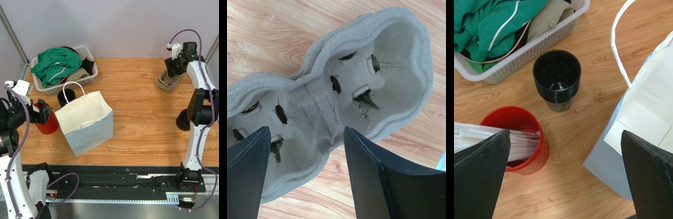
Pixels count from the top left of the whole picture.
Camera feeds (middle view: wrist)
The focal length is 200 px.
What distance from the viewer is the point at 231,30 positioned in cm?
19.5

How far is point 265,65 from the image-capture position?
0.213 m

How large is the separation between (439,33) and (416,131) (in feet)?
0.422

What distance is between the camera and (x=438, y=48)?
10.55 inches

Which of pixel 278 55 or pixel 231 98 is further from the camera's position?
pixel 278 55

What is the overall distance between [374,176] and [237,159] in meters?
0.059

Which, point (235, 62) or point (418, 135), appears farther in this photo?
point (418, 135)

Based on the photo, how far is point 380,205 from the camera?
78 millimetres

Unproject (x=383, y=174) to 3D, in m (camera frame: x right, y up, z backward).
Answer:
(0.017, -0.024, -0.075)

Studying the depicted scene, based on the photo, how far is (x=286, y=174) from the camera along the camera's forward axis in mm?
155

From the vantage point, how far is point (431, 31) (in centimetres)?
26.0

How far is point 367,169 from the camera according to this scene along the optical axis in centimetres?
9.3

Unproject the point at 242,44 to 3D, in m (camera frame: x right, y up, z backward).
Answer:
(-0.102, 0.071, -0.202)

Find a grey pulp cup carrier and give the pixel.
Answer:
(311, 82)

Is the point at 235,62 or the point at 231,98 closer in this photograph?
the point at 231,98

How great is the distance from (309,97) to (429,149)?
0.220m

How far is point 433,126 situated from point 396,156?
223mm

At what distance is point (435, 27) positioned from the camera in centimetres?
26.1
